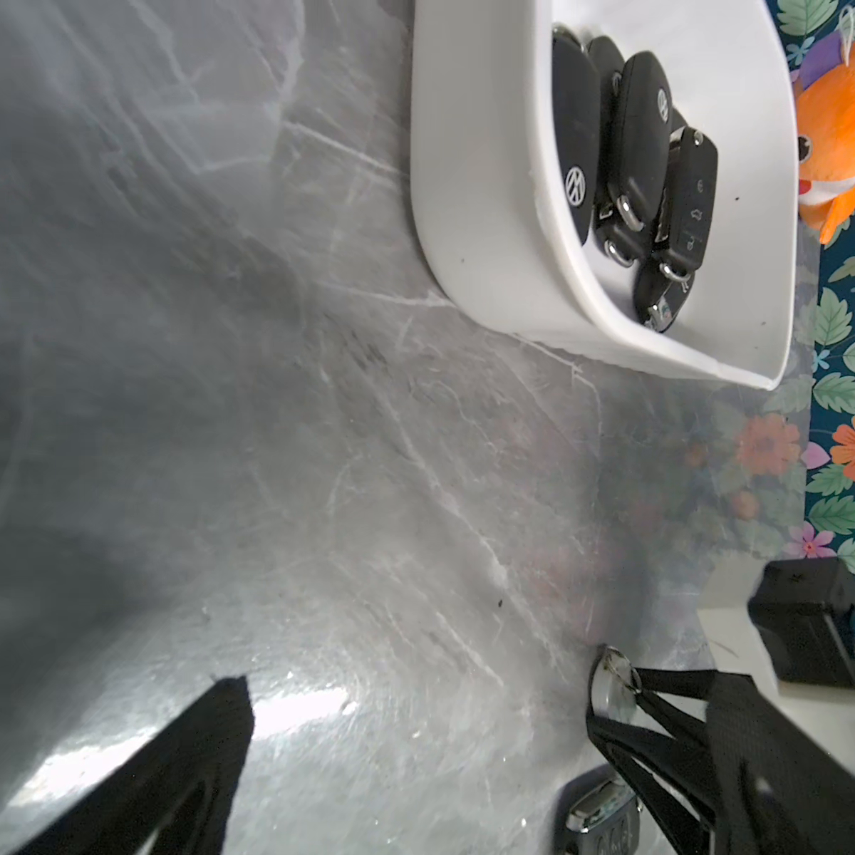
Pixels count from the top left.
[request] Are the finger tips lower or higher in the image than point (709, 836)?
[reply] Higher
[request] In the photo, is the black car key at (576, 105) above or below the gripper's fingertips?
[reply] Above
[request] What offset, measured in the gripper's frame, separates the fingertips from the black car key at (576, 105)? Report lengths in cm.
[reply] Right 3.1 cm, up 10.9 cm and forward 14.3 cm
